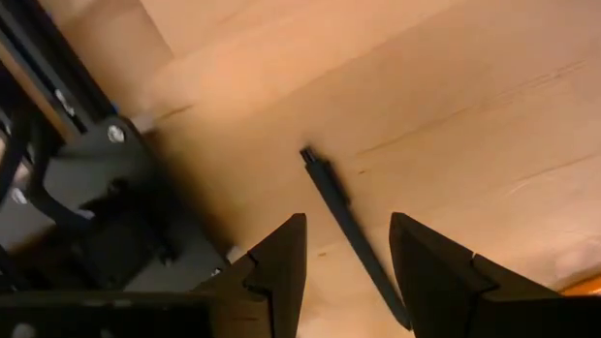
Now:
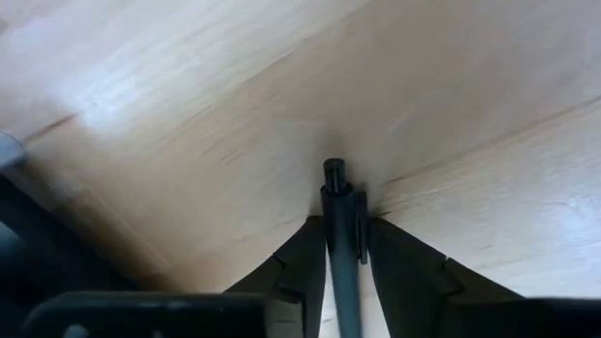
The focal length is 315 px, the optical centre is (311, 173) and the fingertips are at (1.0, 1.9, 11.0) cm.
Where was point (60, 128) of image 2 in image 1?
[179, 113]
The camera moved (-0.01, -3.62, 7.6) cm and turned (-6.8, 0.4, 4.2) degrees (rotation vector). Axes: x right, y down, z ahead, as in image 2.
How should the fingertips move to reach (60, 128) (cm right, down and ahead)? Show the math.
Match in image 1: (179, 113)
Lens distortion: small
With the camera's turn undone = (179, 113) rotated by (6.8, -0.4, -4.2) degrees = (167, 83)
Shift in x = 167 - 60 = 107 px
Pixels from centre = 167 - 311 = -144 px
Depth = (focal length × move right - pixels from centre × move ahead) / shift = (315 × (-0.01) - (-144) × 7.6) / 107 = (-3.15 - (-1094.4)) / 107 = 1091.25 / 107 = 10.2 cm
Right of the camera ≈ -8.3 cm
Down from the camera ≈ -1.5 cm
Offset = (right, down, depth) - fingertips = (-8.3, -1.5, 10.2) - (1.0, 1.9, 11.0) = (-9.3, -3.4, -0.8) cm
Between the fingers? no
